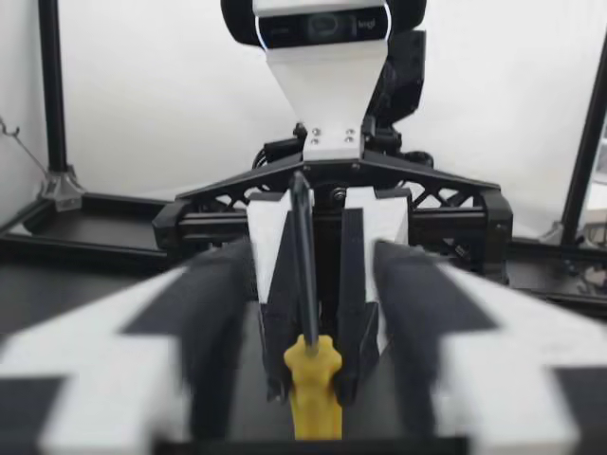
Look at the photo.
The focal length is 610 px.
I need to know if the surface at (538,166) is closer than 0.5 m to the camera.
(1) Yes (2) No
(2)
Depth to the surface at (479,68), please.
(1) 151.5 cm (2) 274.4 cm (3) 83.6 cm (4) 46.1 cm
(3)
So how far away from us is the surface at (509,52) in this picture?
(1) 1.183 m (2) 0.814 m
(2)
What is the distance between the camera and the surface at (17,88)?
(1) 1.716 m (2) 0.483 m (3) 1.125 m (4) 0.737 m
(4)
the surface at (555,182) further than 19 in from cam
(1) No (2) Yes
(2)
